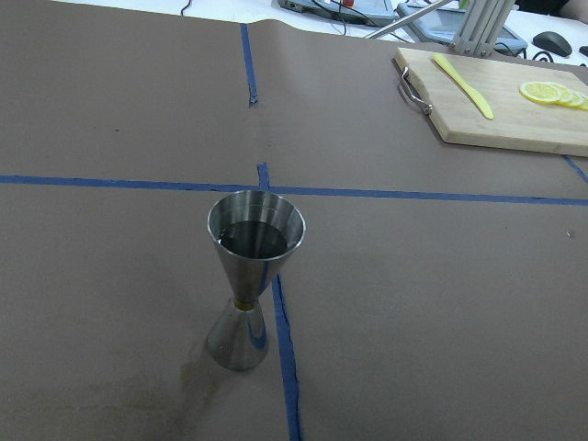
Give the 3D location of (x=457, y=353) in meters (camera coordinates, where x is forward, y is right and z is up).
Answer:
(0.313, 0.120, -0.096)

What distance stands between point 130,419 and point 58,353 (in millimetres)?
64

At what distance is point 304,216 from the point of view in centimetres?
38.9

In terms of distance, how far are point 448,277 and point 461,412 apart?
117mm

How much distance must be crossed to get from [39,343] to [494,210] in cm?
41.7

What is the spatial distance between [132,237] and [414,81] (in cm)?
45.2

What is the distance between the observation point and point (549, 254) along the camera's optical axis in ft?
1.35

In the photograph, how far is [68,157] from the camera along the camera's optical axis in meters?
0.39

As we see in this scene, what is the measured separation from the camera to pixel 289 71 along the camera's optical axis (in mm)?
586

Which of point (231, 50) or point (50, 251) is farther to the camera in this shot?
point (231, 50)

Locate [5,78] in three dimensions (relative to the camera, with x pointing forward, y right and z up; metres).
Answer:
(0.460, -0.313, 0.157)

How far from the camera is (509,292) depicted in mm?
365

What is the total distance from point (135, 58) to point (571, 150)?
0.57 metres

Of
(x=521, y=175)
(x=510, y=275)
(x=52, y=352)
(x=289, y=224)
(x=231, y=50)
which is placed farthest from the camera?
(x=231, y=50)

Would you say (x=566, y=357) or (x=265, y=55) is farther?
(x=265, y=55)

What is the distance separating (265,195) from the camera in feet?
0.73

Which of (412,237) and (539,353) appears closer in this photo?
(539,353)

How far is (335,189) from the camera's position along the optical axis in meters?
0.42

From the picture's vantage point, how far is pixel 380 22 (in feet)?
3.45

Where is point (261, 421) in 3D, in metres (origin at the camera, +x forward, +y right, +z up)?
(0.256, -0.020, -0.119)

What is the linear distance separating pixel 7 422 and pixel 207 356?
0.370ft

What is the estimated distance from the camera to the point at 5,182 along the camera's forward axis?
355 millimetres

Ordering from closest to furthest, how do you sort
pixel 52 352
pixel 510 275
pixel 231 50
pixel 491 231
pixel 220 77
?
1. pixel 52 352
2. pixel 510 275
3. pixel 491 231
4. pixel 220 77
5. pixel 231 50
